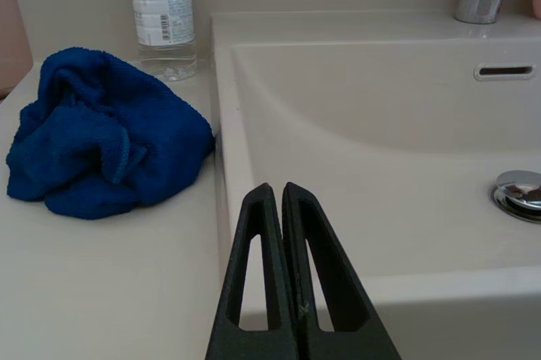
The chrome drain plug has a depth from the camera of 425mm.
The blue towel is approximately 139mm in width.
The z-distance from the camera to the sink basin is 475mm.
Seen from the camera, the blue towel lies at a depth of 262mm.
